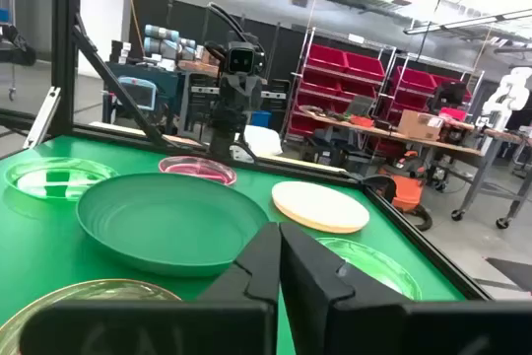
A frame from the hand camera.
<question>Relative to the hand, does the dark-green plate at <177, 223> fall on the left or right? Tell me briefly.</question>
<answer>Looks like left.</answer>
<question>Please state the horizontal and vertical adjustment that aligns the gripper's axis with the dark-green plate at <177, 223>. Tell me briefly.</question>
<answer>You'd move 10.9 cm to the left and 16.2 cm down.</answer>
